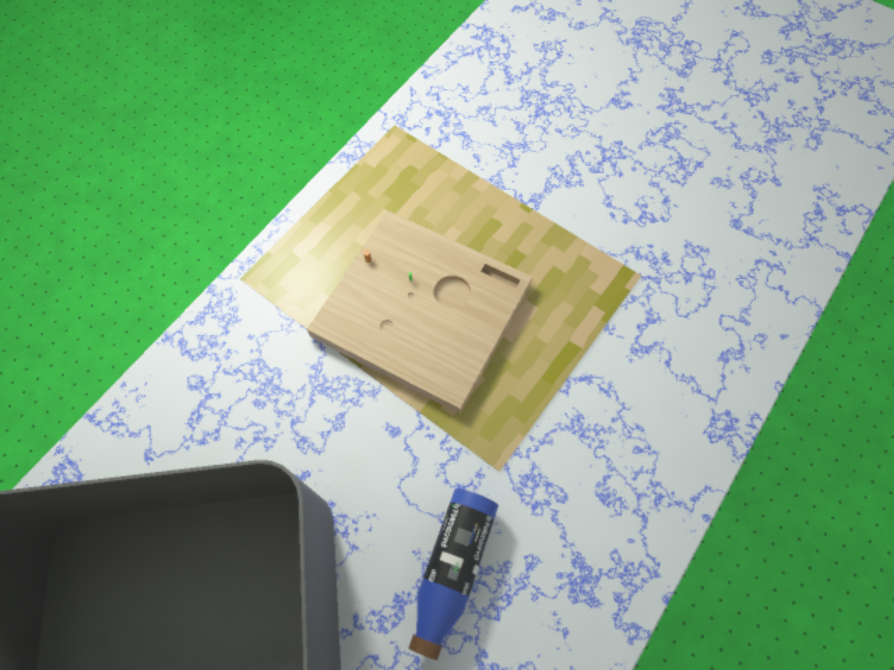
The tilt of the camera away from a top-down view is 23°.
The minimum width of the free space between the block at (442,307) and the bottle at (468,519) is 3 inches.
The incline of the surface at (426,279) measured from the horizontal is 1°.
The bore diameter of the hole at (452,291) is 2 inches.
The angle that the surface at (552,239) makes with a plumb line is 90°.
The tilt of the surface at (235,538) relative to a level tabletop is 0°.
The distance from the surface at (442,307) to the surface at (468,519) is 10 inches.
